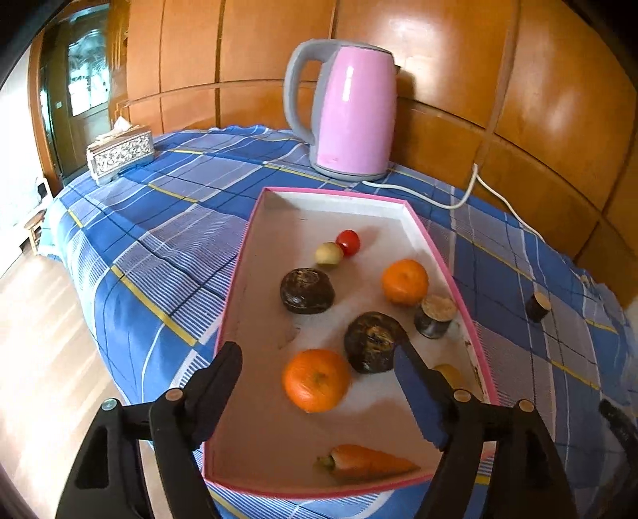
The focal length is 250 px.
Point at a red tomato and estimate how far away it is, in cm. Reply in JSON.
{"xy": [349, 240], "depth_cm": 24.2}
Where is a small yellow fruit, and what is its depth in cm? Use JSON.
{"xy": [329, 253], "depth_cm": 22.4}
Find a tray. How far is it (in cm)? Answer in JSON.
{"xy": [264, 446], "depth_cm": 12.5}
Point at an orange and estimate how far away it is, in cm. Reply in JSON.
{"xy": [315, 379], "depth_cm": 13.0}
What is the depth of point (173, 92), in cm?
62.5
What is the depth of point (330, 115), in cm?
32.6
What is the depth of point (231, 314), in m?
0.170
